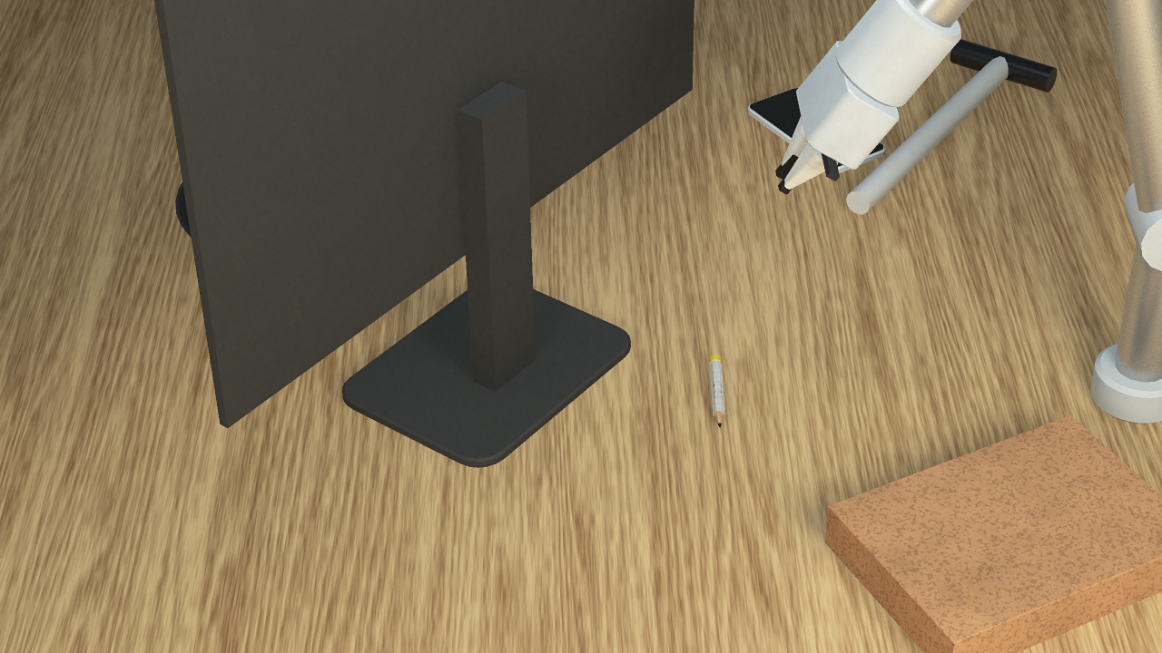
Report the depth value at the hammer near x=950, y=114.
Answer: approximately 210 centimeters
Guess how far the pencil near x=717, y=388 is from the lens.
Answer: approximately 178 centimeters
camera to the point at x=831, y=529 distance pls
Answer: approximately 162 centimeters
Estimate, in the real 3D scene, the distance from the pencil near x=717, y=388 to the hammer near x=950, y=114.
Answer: approximately 49 centimeters
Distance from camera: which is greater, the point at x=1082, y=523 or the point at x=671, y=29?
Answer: the point at x=671, y=29
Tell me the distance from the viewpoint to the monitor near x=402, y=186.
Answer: approximately 161 centimeters
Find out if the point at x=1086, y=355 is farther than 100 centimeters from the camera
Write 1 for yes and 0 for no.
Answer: 1
